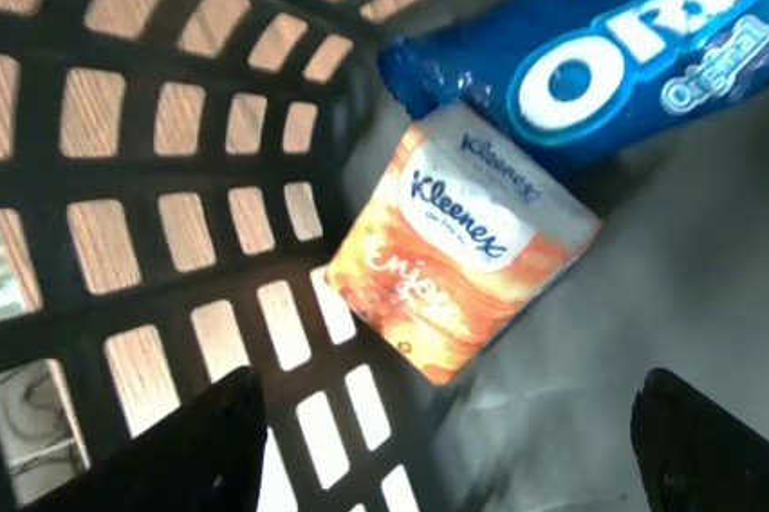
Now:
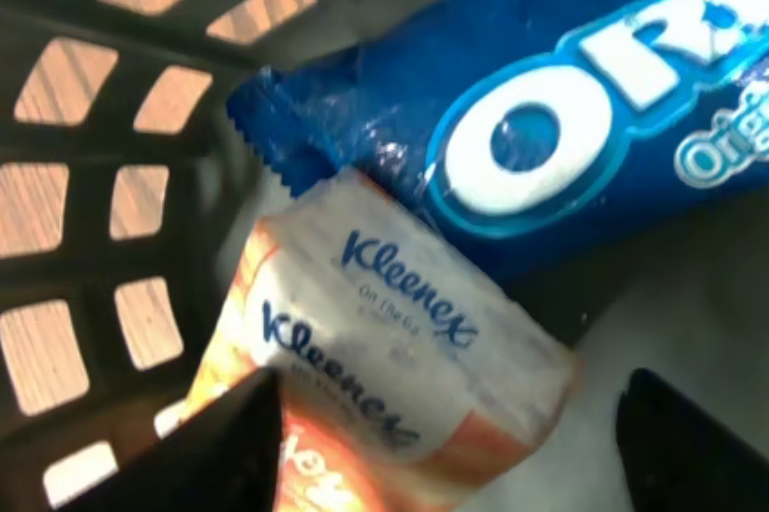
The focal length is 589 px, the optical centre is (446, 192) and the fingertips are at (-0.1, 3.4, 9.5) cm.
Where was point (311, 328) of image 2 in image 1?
[445, 184]
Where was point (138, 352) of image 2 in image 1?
[299, 229]
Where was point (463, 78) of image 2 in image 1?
[530, 43]
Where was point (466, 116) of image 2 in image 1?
[533, 67]
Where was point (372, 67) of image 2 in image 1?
[472, 36]
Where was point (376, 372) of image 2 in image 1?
[482, 210]
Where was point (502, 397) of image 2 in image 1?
[555, 229]
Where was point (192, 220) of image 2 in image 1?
[327, 145]
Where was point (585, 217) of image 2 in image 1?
[606, 130]
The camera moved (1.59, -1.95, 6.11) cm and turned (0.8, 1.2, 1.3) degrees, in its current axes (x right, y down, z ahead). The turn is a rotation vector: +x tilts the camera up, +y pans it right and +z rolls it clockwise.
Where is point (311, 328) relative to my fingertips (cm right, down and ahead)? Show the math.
Same point in image 1: (445, 184)
Lens distortion: small
Without the rotation = (445, 184) rotated by (-0.8, -1.2, -1.3) degrees = (433, 192)
Shift in y = 192 - 328 = -136 px
Pixels from centre = 192 - 192 = 0 px
Depth = (focal length * move down - pixels from centre * move ahead) / shift = (589 * (-1.95) - 0 * 6.11) / (-136) = (-1148.55 - 0) / (-136) = -1148.55 / (-136) = 8.4 cm
Right of the camera = (x - centre x) * depth / focal length = (311 - 446) * 8.4 / 589 = -1.9 cm
Down from the camera = (y - centre y) * depth / focal length = (328 - 192) * 8.4 / 589 = 1.9 cm
Offset = (right, down, depth) - fingertips = (-1.9, 1.9, 8.4) - (-0.1, 3.4, 9.5) = (-1.8, -1.5, -1.1) cm
Between the fingers? maybe
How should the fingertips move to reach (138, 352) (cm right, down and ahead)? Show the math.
Same point in image 1: (299, 229)
Lens distortion: small
Without the rotation = (299, 229) rotated by (-0.8, -1.2, -1.3) degrees = (287, 241)
Shift in x = 287 - 138 = 149 px
Pixels from centre = 287 - 446 = -159 px
Depth = (focal length * move right - pixels from centre * move ahead) / shift = (589 * 1.59 - (-159) * 6.11) / 149 = (936.51 - (-971.49)) / 149 = 1908 / 149 = 12.8 cm
Right of the camera = (x - centre x) * depth / focal length = (138 - 446) * 12.8 / 589 = -6.7 cm
Down from the camera = (y - centre y) * depth / focal length = (352 - 192) * 12.8 / 589 = 3.5 cm
Offset = (right, down, depth) - fingertips = (-6.7, 3.5, 12.8) - (-0.1, 3.4, 9.5) = (-6.6, 0.1, 3.3) cm
Between the fingers? no
